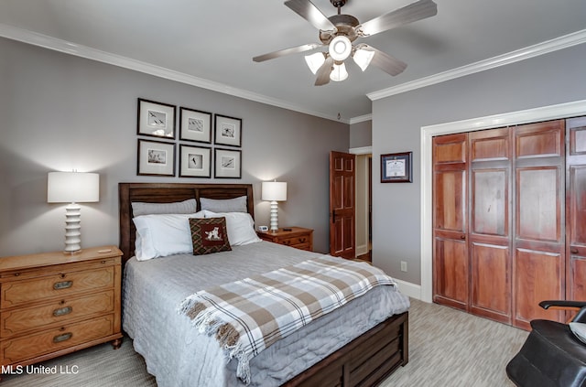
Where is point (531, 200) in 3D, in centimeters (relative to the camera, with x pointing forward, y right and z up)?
(275, 232, -7)

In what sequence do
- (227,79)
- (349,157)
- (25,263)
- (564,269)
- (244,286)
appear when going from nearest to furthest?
(244,286), (25,263), (564,269), (227,79), (349,157)

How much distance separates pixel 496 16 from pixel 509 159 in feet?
4.52

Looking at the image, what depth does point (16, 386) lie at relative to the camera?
2.00 metres

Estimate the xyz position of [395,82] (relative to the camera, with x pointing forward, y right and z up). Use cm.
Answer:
(354, 128, 138)

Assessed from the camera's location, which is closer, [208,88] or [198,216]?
[198,216]

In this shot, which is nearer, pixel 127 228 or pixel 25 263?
pixel 25 263

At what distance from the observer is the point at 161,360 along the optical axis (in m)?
1.72

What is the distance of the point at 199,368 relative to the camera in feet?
4.40

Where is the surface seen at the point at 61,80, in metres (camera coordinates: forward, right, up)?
(2.64, -2.15, 1.05)

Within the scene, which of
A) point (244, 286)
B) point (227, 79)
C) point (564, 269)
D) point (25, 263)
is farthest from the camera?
point (227, 79)

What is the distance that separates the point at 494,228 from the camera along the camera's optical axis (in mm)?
2980

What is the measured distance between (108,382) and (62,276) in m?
0.87

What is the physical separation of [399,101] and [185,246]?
3.14m

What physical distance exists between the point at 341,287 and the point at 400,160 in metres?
2.42

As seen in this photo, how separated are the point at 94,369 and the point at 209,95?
2.99 m

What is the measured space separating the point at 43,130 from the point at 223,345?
2658 millimetres

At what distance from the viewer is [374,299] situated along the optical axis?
6.59 ft

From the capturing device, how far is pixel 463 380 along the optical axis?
2070 mm

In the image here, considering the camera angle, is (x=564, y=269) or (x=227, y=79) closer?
(x=564, y=269)

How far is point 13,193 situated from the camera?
2430 millimetres

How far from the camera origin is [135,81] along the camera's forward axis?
3.04 m

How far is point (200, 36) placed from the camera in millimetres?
2498
